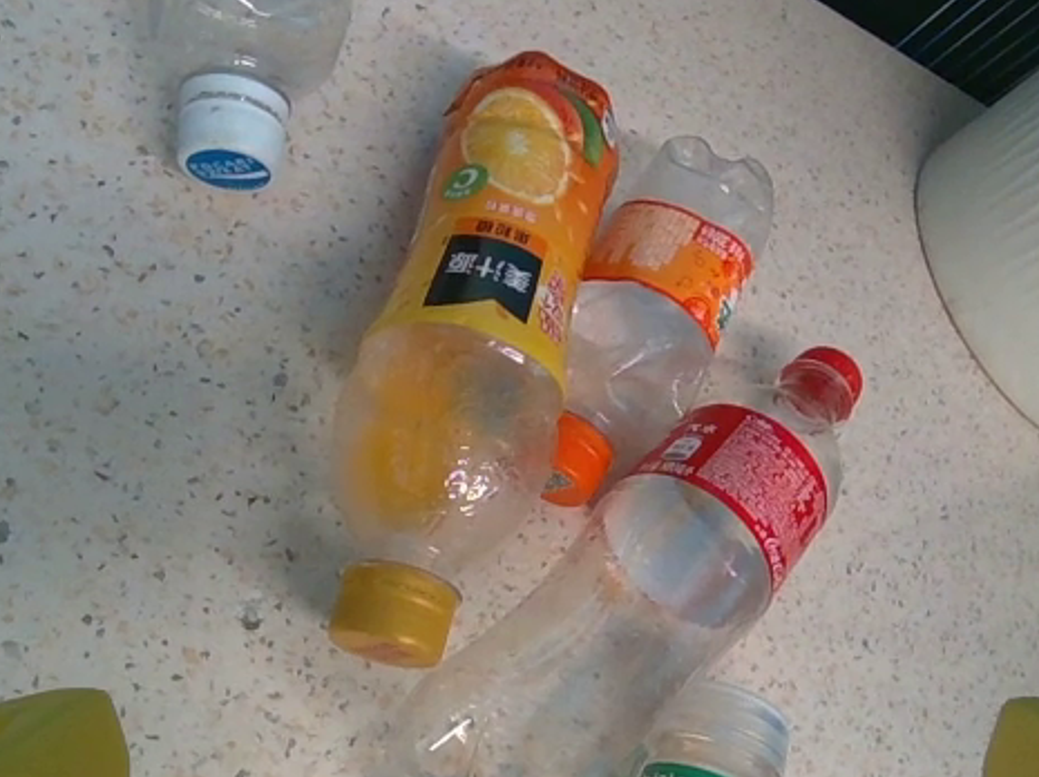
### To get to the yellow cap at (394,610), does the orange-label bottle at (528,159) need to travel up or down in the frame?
down

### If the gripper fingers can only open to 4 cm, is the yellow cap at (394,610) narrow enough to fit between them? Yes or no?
Yes

